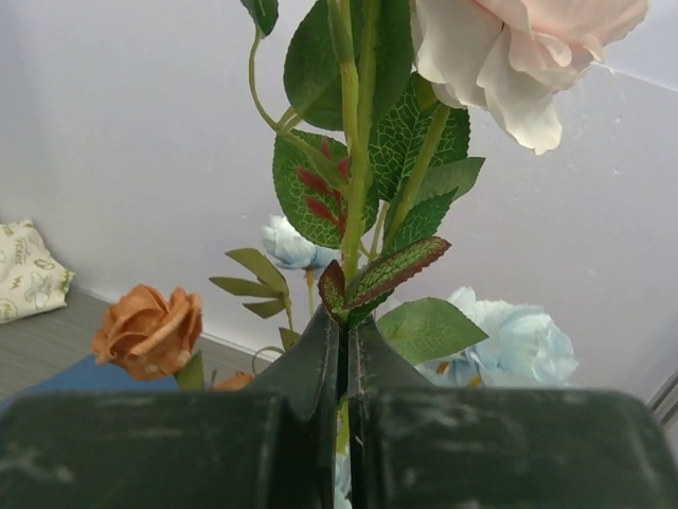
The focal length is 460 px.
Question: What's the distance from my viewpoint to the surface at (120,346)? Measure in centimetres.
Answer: 18.5 centimetres

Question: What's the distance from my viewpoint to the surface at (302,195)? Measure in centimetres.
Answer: 13.0 centimetres

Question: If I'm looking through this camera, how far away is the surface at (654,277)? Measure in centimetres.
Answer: 61.8 centimetres

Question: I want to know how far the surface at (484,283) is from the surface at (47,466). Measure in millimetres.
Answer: 688 millimetres

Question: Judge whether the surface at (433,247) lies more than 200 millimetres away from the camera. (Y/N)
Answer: N

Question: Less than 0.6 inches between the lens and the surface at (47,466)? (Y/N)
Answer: N

